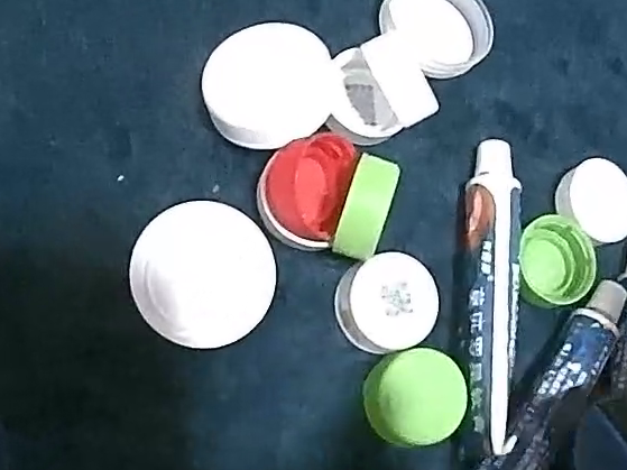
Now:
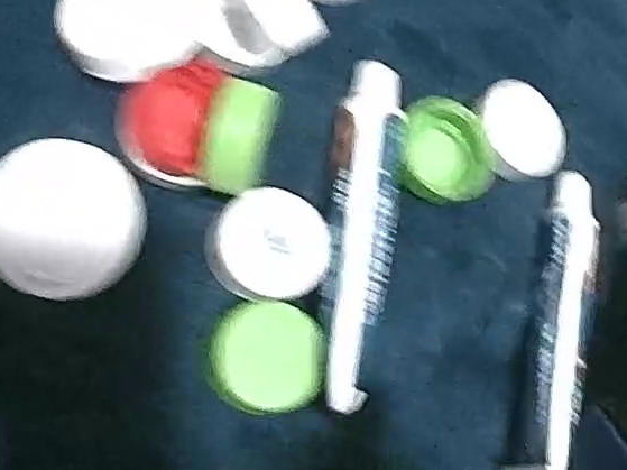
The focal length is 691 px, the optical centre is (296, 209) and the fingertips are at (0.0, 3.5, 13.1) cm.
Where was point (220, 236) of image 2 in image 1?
[350, 295]
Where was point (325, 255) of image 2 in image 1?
[436, 312]
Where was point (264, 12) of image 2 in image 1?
[389, 91]
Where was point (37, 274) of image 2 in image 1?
[183, 324]
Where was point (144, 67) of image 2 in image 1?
[284, 140]
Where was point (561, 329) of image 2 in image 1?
out of view
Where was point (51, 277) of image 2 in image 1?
[195, 328]
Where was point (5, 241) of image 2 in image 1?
[154, 294]
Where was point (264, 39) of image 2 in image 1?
[384, 113]
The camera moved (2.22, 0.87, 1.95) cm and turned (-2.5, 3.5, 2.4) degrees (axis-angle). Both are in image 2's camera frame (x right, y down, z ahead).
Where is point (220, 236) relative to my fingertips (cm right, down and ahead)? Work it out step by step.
Same point in image 1: (350, 295)
Lens distortion: small
With the camera's turn undone = (350, 295) rotated by (2.5, -3.5, -2.4) degrees = (310, 263)
Shift in x = 310 - 220 = 90 px
Pixels from centre = 310 - 296 = 14 px
Depth = (focal length * move right - pixels from centre * move ahead) / shift = (691 * 2.22 - 14 * 1.95) / 90 = (1534.02 - 27.3) / 90 = 1506.72 / 90 = 16.7 cm
Right of the camera = (x - centre x) * depth / focal length = (220 - 296) * 16.7 / 691 = -1.8 cm
Down from the camera = (y - centre y) * depth / focal length = (236 - 209) * 16.7 / 691 = 0.7 cm
From the fingertips = (right, down, depth) - fingertips = (-1.8, 0.7, 16.7) - (0.0, 3.5, 13.1) = (-1.8, -2.8, 3.6) cm
Is that point where the fingertips would close? no
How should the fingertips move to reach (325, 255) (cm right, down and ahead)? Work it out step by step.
Same point in image 1: (436, 312)
Lens distortion: small
With the camera's turn undone = (436, 312) rotated by (2.5, -3.5, -2.4) degrees = (395, 275)
Shift in x = 395 - 325 = 70 px
Pixels from centre = 395 - 296 = 99 px
Depth = (focal length * move right - pixels from centre * move ahead) / shift = (691 * 2.22 - 99 * 1.95) / 70 = (1534.02 - 193.05) / 70 = 1340.97 / 70 = 19.2 cm
Right of the camera = (x - centre x) * depth / focal length = (325 - 296) * 19.2 / 691 = 0.8 cm
Down from the camera = (y - centre y) * depth / focal length = (255 - 209) * 19.2 / 691 = 1.3 cm
From the fingertips = (right, down, depth) - fingertips = (0.8, 1.3, 19.2) - (0.0, 3.5, 13.1) = (0.8, -2.2, 6.1) cm
Is that point where the fingertips would close? no
